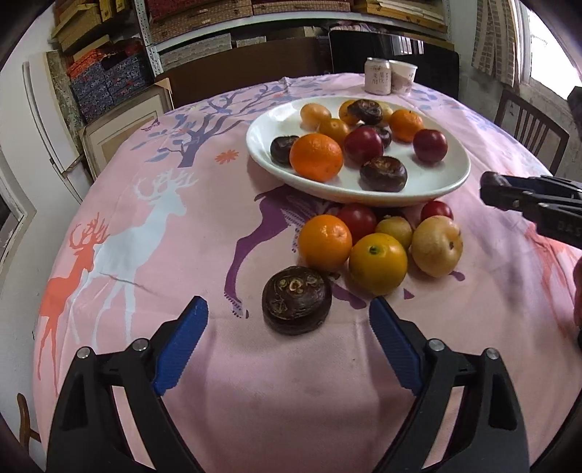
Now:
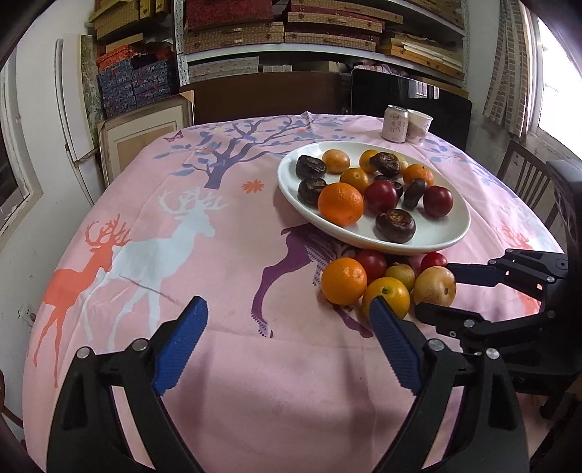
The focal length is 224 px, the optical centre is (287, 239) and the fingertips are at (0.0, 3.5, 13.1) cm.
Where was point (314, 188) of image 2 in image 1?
[286, 145]
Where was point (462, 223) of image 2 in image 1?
[461, 167]
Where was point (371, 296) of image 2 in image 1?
[357, 258]
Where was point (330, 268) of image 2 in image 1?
[305, 228]
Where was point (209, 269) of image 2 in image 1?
[181, 250]
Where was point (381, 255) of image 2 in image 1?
[368, 209]
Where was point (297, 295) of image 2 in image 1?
[275, 265]
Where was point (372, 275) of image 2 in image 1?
[358, 232]
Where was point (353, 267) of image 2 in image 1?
[332, 225]
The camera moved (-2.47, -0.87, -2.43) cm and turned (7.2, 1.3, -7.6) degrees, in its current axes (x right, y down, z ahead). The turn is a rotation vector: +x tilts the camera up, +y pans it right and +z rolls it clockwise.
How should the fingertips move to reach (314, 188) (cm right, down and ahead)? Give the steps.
Same point in image 1: (286, 145)
Lens distortion: small
Corrected for the turn = (286, 145) rotated by (-7.2, -1.3, 7.6) degrees = (291, 177)
Disparity in x = 291 − 314 = -23 px
Pixels from centre = 291 − 287 = 4 px
Depth = (focal length × move right − pixels from centre × move ahead) ÷ disparity = (224 × (-2.47) − 4 × (-2.43)) ÷ (-23) = (-553.28 − (-9.72)) ÷ (-23) = -543.56 ÷ (-23) = 23.6 cm
Right of the camera = (x − centre x) × depth ÷ focal length = (314 − 287) × 23.6 ÷ 224 = 2.8 cm
Down from the camera = (y − centre y) × depth ÷ focal length = (188 − 239) × 23.6 ÷ 224 = -5.4 cm
Offset = (right, down, depth) − fingertips = (2.8, -5.4, 23.6) − (0.0, 3.5, 13.1) = (2.8, -8.9, 10.5) cm
Would the fingertips close on that exact spot? no
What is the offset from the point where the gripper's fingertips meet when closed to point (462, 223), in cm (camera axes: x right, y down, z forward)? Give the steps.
Same point in image 1: (461, 167)
Lens distortion: too large to triangulate
Depth by eye ≈ 20.4 cm
Right of the camera ≈ 20.6 cm
Down from the camera ≈ -1.9 cm
Offset = (right, down, depth) − fingertips = (20.6, -1.9, 20.4) − (0.0, 3.5, 13.1) = (20.6, -5.4, 7.3) cm
Would the fingertips close on that exact spot? no
